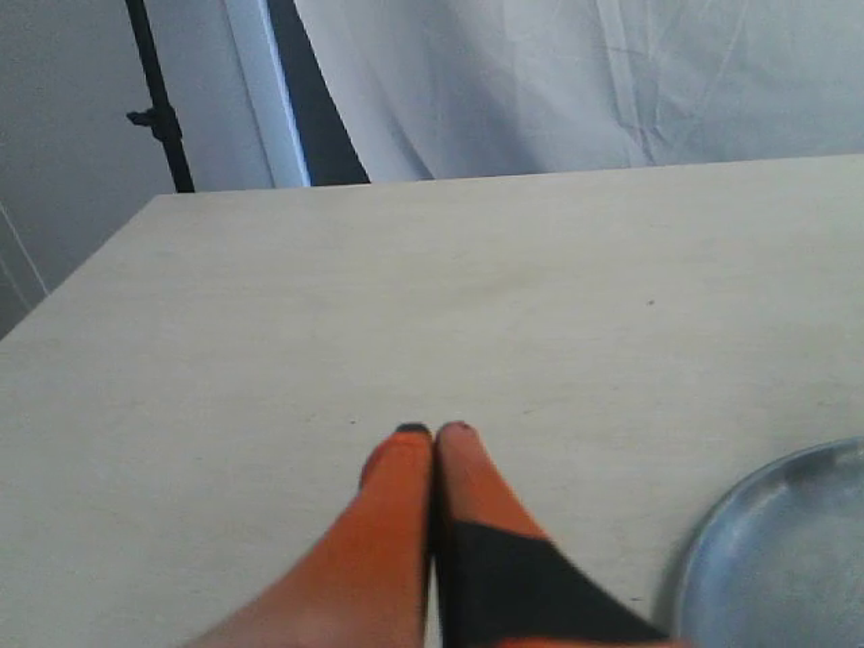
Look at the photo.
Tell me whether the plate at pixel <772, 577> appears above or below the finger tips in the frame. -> Below.
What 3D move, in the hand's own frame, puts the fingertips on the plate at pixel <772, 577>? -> Right 13.5 cm, down 12.8 cm, forward 11.0 cm.
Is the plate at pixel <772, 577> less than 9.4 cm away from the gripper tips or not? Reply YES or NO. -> NO.
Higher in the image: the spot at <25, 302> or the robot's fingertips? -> The spot at <25, 302>.
